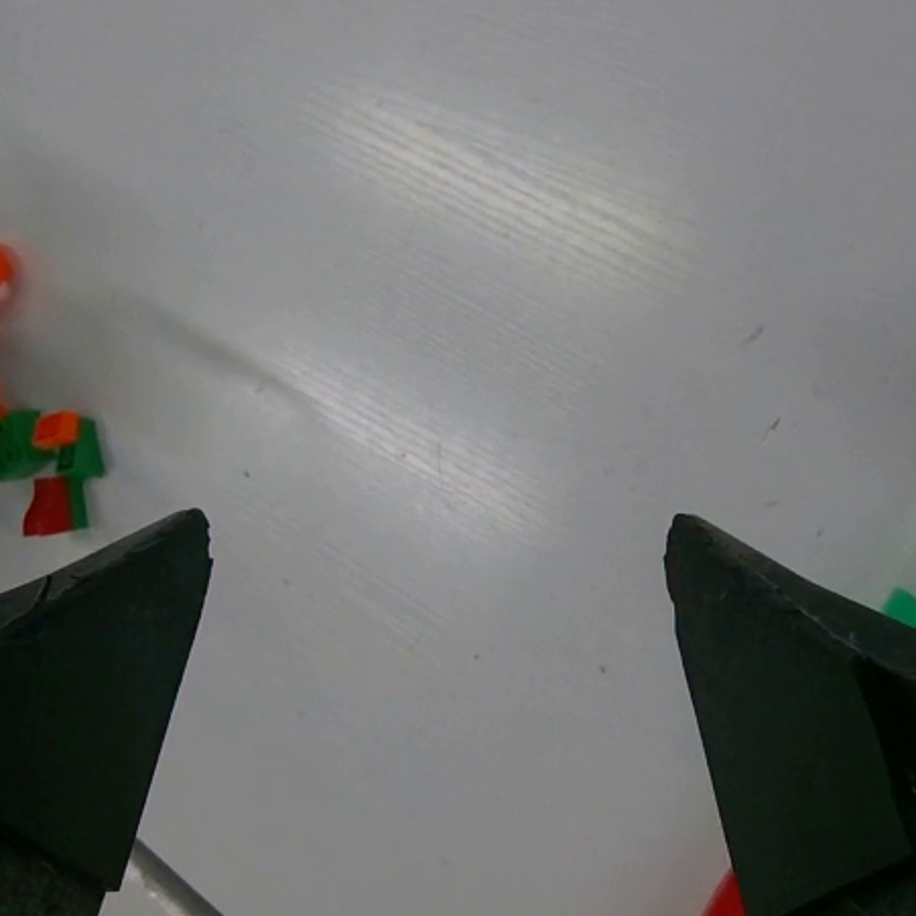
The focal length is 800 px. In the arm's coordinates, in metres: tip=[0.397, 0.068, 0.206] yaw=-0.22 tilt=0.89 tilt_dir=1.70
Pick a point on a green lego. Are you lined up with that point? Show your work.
Green lego: at (7, 441)
Spot straight below the gripper: (641, 450)
Gap right in the image ≈ -0.357 m
Gap up in the image ≈ -0.005 m
Image right, in the arm's axes = (cos(yaw), sin(yaw)) = (cos(-0.22), sin(-0.22)) = (0.976, -0.218)
Image up, in the arm's axes = (-sin(yaw), cos(yaw)) = (0.218, 0.976)
Move = gap right × image right + gap up × image up = -0.357 × (0.976, -0.218) + (-0.005) × (0.218, 0.976) = (-0.350, 0.073) m
New position = tip + move = (0.397, 0.068) + (-0.350, 0.073) = (0.047, 0.141) m
Distance to move = √((-0.350)² + 0.073²) = 0.358 m
Lined up (within 0.02 m)? 0.358 ≥ 0.02, so no
